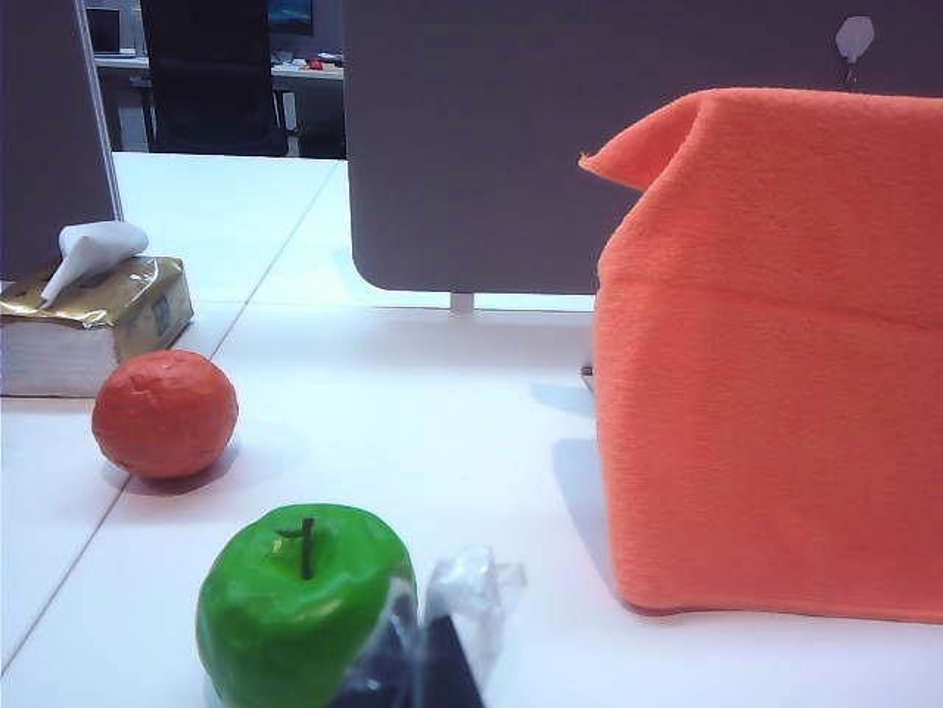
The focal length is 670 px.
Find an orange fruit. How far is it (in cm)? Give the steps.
Position in the image: (165, 415)
Opposite edges: (131, 474), (200, 354)
Size in the image = √((200 - 131)² + (474 - 354)²) = 138 px
Physical size ≈ 7.4 cm
Depth = focal length · physical size / size in the image = 670 · 7.4 / 138 = 35.9 cm
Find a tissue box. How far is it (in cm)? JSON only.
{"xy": [96, 301], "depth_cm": 46.3}
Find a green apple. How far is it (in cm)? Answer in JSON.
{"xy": [304, 602], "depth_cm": 22.4}
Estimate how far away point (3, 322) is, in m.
0.435
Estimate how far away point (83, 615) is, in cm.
30.0
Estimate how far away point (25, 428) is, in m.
0.428
